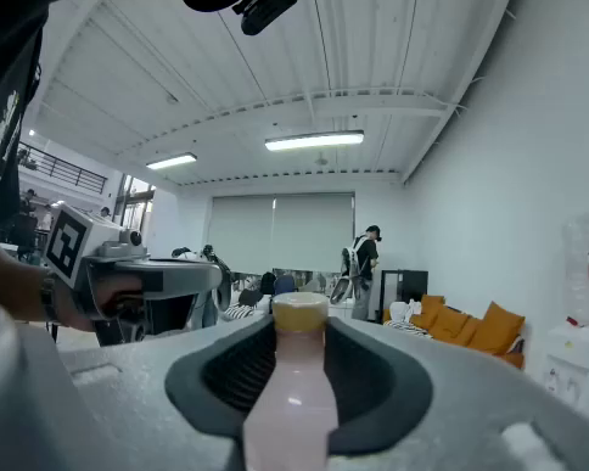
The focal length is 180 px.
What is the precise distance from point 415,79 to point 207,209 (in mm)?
4996

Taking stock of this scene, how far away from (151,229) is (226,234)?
2.93 m

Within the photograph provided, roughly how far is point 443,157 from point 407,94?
1.02 m

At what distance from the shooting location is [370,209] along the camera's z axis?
3614 mm

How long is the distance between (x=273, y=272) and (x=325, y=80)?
3744 millimetres

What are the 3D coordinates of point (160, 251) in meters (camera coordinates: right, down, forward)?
(-4.086, 0.526, 4.867)

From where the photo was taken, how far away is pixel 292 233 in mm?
4192

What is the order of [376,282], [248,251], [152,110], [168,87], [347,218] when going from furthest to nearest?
[248,251] > [347,218] > [376,282] > [152,110] > [168,87]

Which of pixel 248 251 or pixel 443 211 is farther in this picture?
pixel 248 251

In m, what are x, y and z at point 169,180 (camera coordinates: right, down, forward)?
(-3.557, -1.519, 4.495)

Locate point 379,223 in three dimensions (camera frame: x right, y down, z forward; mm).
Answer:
(1734, -238, 3549)

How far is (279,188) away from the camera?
13.519ft

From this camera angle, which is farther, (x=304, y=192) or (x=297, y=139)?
(x=304, y=192)

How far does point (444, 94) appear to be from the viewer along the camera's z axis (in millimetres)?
1334

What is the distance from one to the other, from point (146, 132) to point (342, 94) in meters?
3.17

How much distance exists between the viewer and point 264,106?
2.00 metres

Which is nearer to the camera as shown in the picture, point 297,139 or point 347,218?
point 297,139

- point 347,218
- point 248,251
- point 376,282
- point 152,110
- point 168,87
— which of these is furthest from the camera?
point 248,251

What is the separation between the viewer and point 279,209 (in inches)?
169.49

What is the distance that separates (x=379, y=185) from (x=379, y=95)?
217.7 centimetres

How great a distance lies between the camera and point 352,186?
12.216 ft

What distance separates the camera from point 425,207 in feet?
8.81

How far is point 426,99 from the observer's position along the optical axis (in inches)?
58.70
